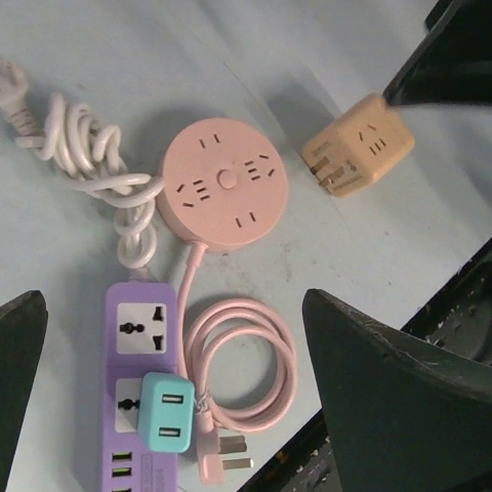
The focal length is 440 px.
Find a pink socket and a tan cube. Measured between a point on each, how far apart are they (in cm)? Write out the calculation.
Pink socket: pixel (222, 182), depth: about 33.1 cm
Tan cube: pixel (358, 159), depth: about 33.4 cm
Gap in the image plane: about 10.5 cm
Depth gap = 33.4 - 33.1 = 0.3 cm
Straight-line distance = sqrt(gap in the image plane^2 + depth gap^2) = sqrt(10.5^2 + 0.3^2) = 10.5 cm
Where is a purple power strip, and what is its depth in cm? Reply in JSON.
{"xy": [141, 347], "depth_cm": 29.4}
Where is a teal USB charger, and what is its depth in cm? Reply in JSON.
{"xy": [165, 425], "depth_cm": 24.5}
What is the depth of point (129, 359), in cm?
29.1
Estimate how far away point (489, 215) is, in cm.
42.9
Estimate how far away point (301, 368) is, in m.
0.353
